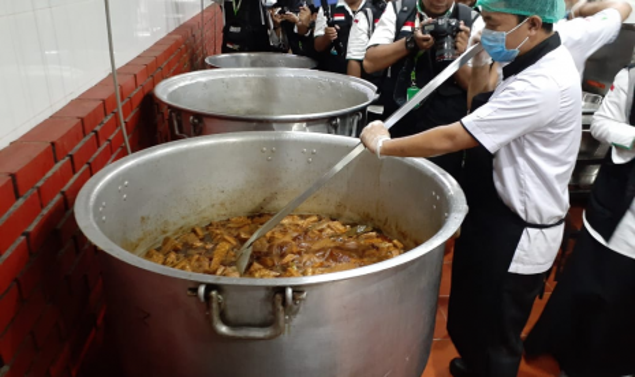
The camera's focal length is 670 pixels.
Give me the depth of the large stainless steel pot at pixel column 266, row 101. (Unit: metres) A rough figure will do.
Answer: 2.67 metres.
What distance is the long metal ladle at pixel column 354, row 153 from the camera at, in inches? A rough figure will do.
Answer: 71 inches.
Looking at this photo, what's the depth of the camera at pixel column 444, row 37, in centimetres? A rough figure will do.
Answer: 232 centimetres.
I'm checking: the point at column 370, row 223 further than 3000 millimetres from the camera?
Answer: No.
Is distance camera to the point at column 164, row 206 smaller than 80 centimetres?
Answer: No.
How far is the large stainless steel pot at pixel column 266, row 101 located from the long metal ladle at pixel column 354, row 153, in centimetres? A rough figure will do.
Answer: 94 centimetres.
